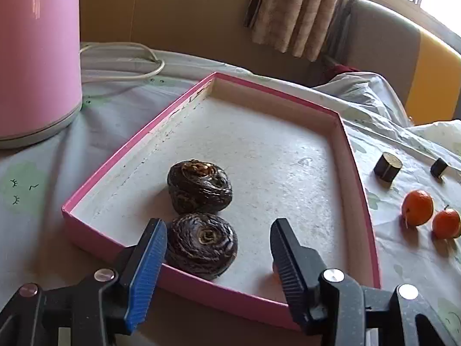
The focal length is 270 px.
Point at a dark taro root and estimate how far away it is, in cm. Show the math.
Pixel: (198, 186)
Edge pixels: (168, 187), (230, 185)
Apparent span = sqrt((230 - 168)^2 + (187 - 185)^2) = 62 px
Physical span: about 4.4 cm
Depth = focal length * physical span / apparent span = 270 * 4.4 / 62 = 19.2 cm
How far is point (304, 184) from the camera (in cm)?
24.2
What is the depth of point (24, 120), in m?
0.190
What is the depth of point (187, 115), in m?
0.301
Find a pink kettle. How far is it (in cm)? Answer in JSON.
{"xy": [11, 53], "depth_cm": 15.7}
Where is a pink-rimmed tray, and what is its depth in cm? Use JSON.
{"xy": [284, 153], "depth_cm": 27.9}
